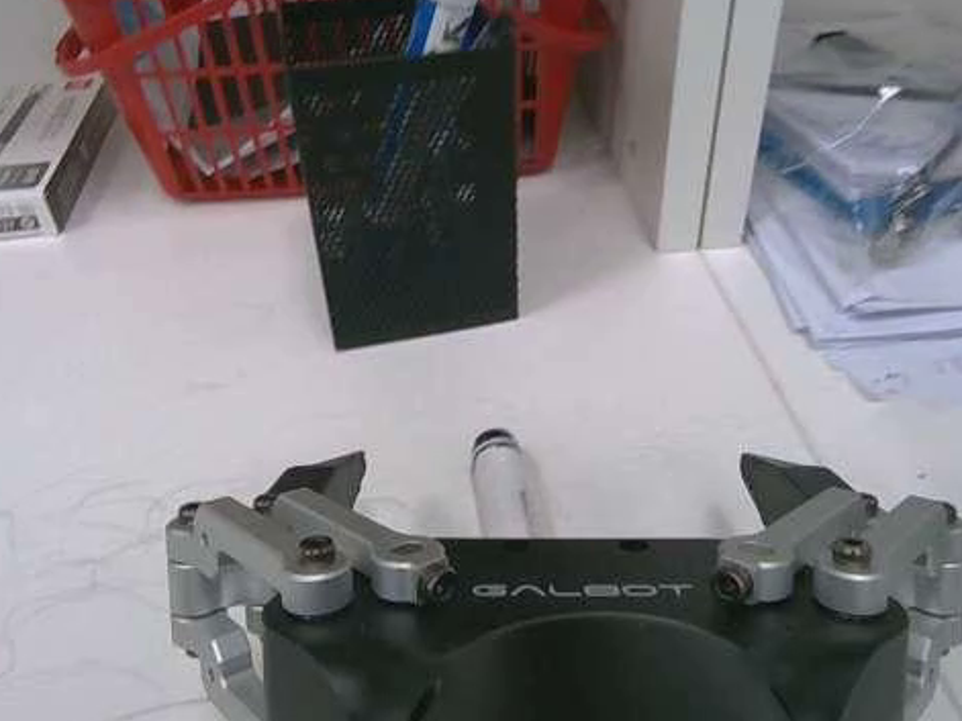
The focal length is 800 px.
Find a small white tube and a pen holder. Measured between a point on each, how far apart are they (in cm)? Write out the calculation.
Small white tube: pixel (499, 483), depth ≈ 23.1 cm
Pen holder: pixel (405, 137), depth ≈ 26.0 cm
Gap across the image ≈ 10.9 cm
Depth gap = 26.0 − 23.1 = 2.9 cm
Straight-line distance = √(gap across the image² + depth gap²) = √(10.9² + 2.9²) = 11.3 cm
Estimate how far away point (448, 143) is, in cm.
26.5
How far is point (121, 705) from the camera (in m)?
0.20
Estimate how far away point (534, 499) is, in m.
0.25
